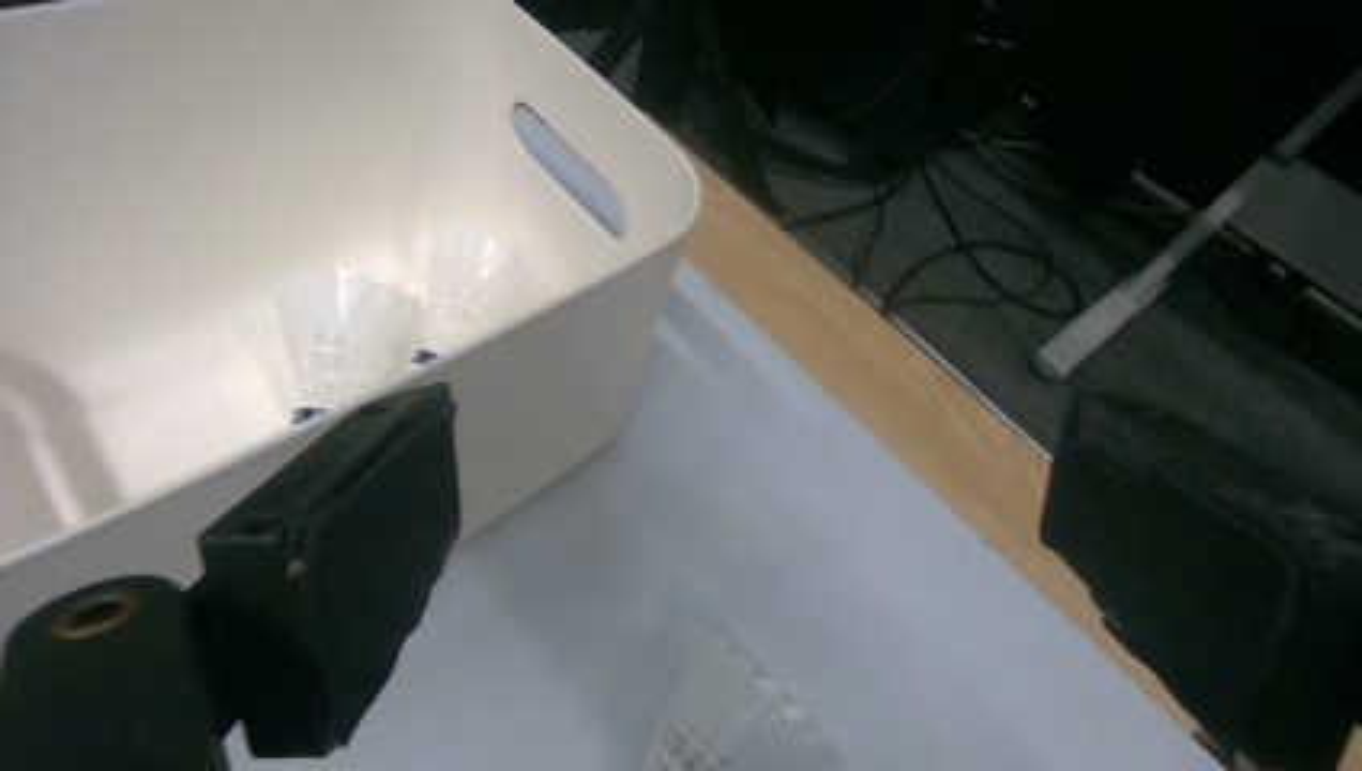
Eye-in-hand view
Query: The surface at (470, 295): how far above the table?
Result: Its height is 4.1 centimeters.
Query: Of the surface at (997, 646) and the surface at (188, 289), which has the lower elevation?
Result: The surface at (997, 646) is lower.
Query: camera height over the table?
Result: The camera is at 29.5 centimeters.
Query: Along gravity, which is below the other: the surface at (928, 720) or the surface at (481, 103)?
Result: It's the surface at (928, 720).
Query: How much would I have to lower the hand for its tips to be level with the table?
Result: The tips are 20.4 centimeters up.
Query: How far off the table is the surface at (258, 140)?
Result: Its height is 8.8 centimeters.
